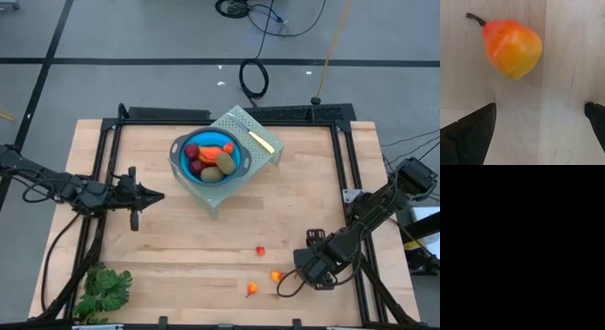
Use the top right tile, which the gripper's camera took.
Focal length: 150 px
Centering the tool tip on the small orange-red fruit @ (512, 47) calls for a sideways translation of 0.018 m left.
